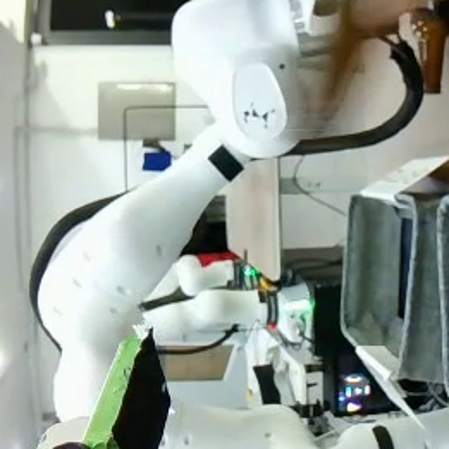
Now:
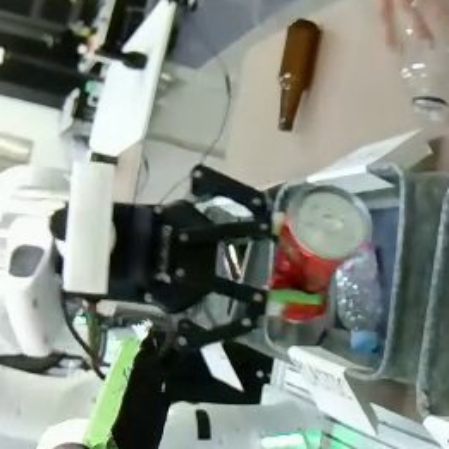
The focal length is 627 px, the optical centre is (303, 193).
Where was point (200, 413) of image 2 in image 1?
[378, 430]
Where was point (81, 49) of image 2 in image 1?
out of view
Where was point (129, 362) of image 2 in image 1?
on the gripper
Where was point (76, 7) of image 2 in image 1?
out of view
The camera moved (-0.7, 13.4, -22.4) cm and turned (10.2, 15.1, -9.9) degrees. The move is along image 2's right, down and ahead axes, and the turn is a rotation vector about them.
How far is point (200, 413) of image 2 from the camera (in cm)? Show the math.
Match in image 1: (378, 430)
Lens distortion: too large to triangulate
Estimated depth ≈ 102.0 cm
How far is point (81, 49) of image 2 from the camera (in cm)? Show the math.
Match in image 1: out of view, so can't triangulate
Estimated depth ≈ 577.4 cm
